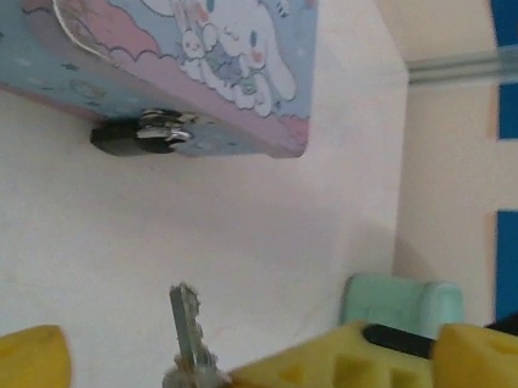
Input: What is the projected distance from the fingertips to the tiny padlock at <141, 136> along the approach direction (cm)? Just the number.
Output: 14.0
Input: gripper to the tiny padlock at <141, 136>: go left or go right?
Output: left
